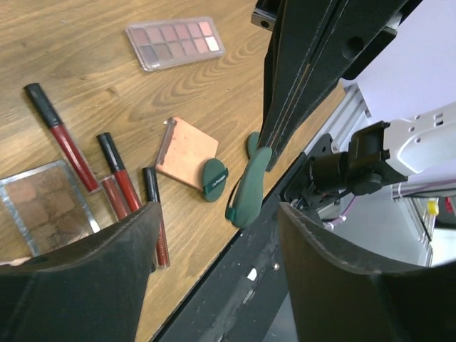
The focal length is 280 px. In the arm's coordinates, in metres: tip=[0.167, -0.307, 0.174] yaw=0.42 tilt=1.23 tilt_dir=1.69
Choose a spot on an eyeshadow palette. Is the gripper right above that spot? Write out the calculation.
Eyeshadow palette: at (168, 43)
Where the gripper would land: (217, 209)
Gap right in the picture ≈ 0.034 m, after correcting for the viewing angle (in raw pixels, the point is left of the landing spot)
Gap up in the picture ≈ 0.215 m
Picture right, in the arm's axes = (cos(yaw), sin(yaw)) = (cos(0.42), sin(0.42)) = (0.913, 0.408)
Picture up, in the arm's axes = (-sin(yaw), cos(yaw)) = (-0.408, 0.913)
Move = gap right × picture right + gap up × picture up = 0.034 × (0.913, 0.408) + 0.215 × (-0.408, 0.913) = (-0.057, 0.210) m
New position = tip + move = (0.167, -0.307) + (-0.057, 0.210) = (0.110, -0.097) m
Distance to move = √((-0.057)² + 0.210²) = 0.218 m
Lined up (within 0.02 m)? 0.218 ≥ 0.02, so no
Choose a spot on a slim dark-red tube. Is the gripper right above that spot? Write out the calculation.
Slim dark-red tube: at (76, 159)
Where the gripper would land: (217, 209)
Gap right in the picture ≈ -0.044 m
Gap up in the picture ≈ 0.055 m
Picture right, in the arm's axes = (cos(yaw), sin(yaw)) = (cos(0.42), sin(0.42)) = (0.913, 0.408)
Picture up, in the arm's axes = (-sin(yaw), cos(yaw)) = (-0.408, 0.913)
Move = gap right × picture right + gap up × picture up = -0.044 × (0.913, 0.408) + 0.055 × (-0.408, 0.913) = (-0.063, 0.032) m
New position = tip + move = (0.167, -0.307) + (-0.063, 0.032) = (0.104, -0.275) m
Distance to move = √((-0.063)² + 0.032²) = 0.071 m
Lined up (within 0.02 m)? 0.071 ≥ 0.02, so no
